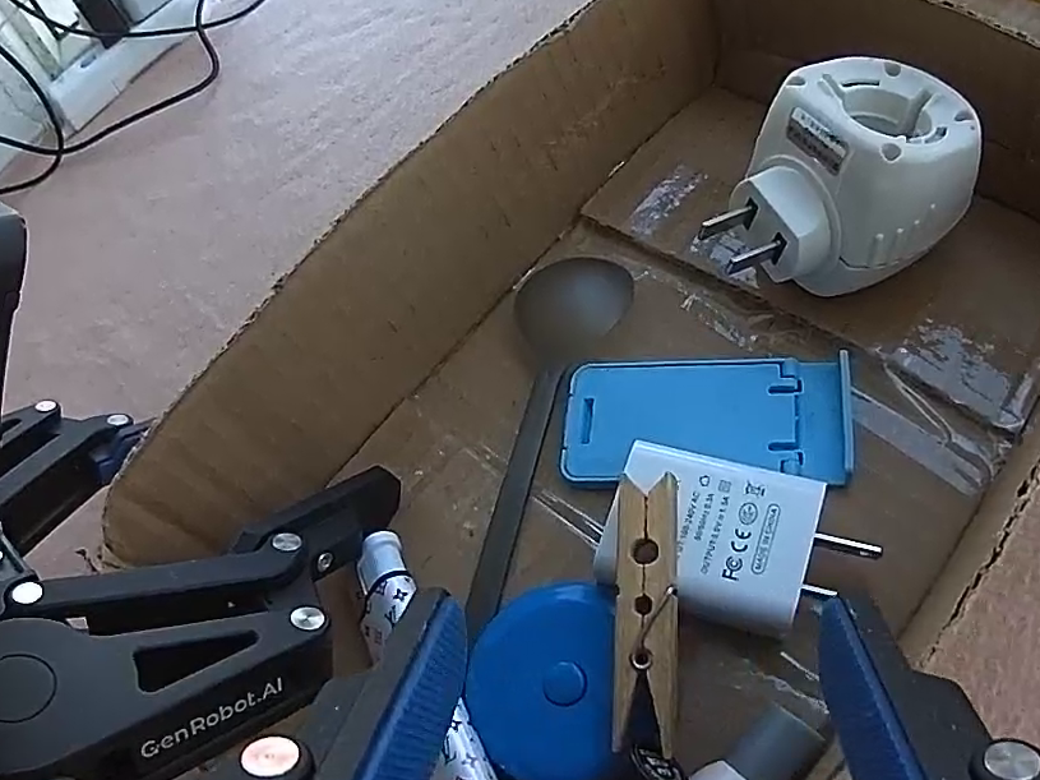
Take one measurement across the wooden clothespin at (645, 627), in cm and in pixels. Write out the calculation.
Actual size ≈ 5.3 cm
Edge pixels: (643, 744), (649, 489)
Size in the image = √((649 − 643)² + (744 − 489)²) = 255 px
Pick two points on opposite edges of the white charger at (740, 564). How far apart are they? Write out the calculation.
Actual size ≈ 3.6 cm
Edge pixels: (727, 625), (762, 469)
Size in the image = √((762 − 727)² + (625 − 469)²) = 160 px
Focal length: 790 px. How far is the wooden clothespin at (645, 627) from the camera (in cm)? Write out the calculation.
Depth = focal length × actual size / size in the image = 790 × 5.3 / 255 = 16.4 cm
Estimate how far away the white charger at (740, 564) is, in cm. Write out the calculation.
Depth = focal length × actual size / size in the image = 790 × 3.6 / 160 = 17.8 cm
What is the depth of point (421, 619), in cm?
10.5
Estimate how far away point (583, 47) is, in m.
0.228
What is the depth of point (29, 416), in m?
0.181
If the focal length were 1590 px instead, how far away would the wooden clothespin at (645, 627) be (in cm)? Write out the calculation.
Depth = focal length × actual size / size in the image = 1590 × 5.3 / 255 = 33.0 cm
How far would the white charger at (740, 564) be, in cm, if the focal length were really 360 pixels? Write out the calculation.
Depth = focal length × actual size / size in the image = 360 × 3.6 / 160 = 8.1 cm
